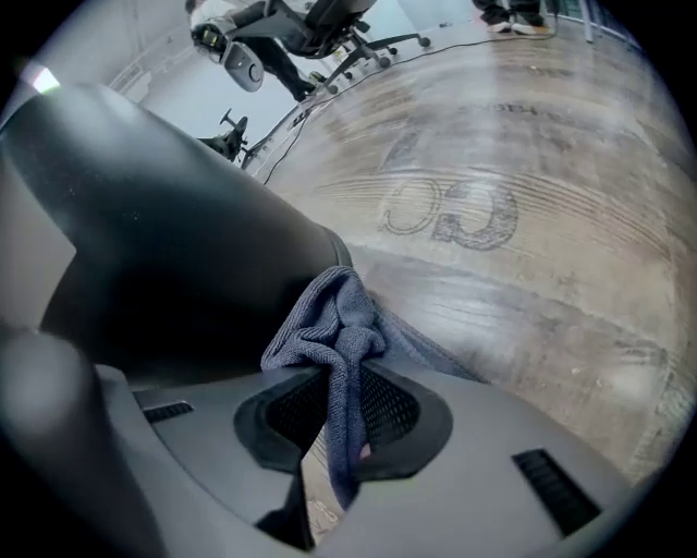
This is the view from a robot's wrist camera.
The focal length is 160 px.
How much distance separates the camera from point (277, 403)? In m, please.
0.054 m
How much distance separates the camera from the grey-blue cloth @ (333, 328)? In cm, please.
10.4 cm
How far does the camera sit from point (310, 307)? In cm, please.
10.4 cm
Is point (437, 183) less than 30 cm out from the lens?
yes
